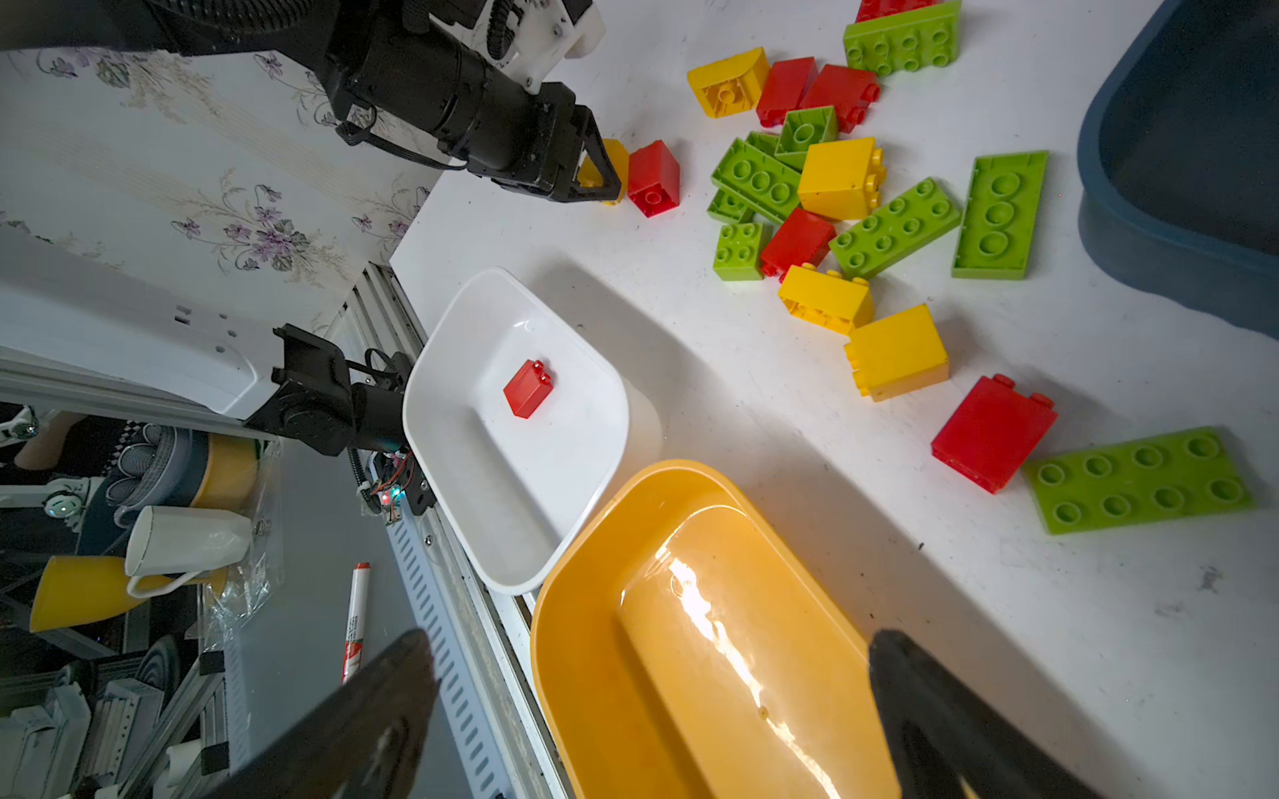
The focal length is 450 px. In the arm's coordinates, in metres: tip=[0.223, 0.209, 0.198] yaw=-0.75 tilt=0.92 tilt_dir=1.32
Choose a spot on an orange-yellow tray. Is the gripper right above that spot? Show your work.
Orange-yellow tray: at (581, 691)
Spot straight below the gripper: (827, 587)
Offset right in the image: about -0.139 m
Offset up in the image: about -0.057 m
Image right, in the arm's axes = (cos(yaw), sin(yaw)) = (cos(-0.75), sin(-0.75)) = (0.732, -0.682)
Image up, in the arm's axes = (-sin(yaw), cos(yaw)) = (0.682, 0.732)
Move = offset right * image right + offset up * image up = -0.139 * (0.732, -0.682) + (-0.057) * (0.682, 0.732) = (-0.141, 0.053) m
New position = tip + move = (0.223, 0.209) + (-0.141, 0.053) = (0.082, 0.262) m
Length of the move = sqrt((-0.141)^2 + 0.053^2) = 0.151 m
Lined up (within 0.02 m)? 0.151 >= 0.02, so no
